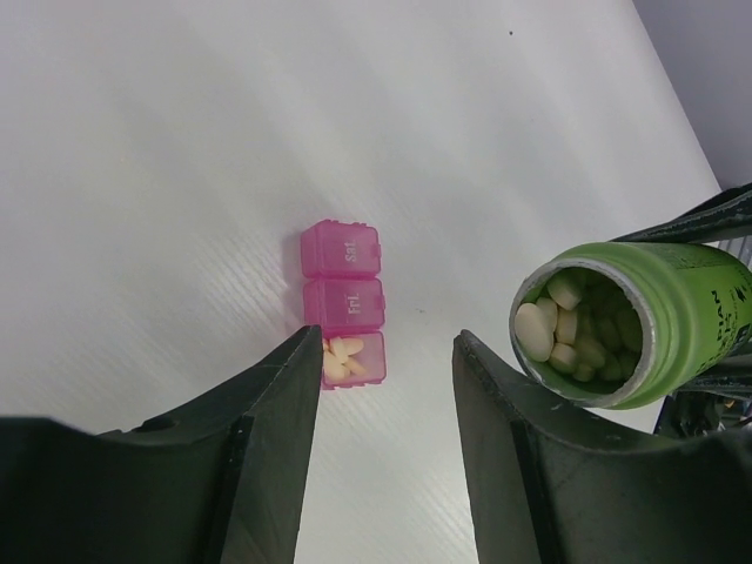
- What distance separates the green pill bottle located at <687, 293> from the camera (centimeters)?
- roughly 11.9 cm
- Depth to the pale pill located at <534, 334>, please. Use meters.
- roughly 0.135 m
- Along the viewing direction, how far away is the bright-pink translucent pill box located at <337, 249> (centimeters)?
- roughly 23.7 cm
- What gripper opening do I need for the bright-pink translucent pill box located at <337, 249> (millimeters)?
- roughly 29 mm
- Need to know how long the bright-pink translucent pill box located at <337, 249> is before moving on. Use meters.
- roughly 0.042 m
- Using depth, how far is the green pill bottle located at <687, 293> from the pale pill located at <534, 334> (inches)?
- roughly 1.6 in
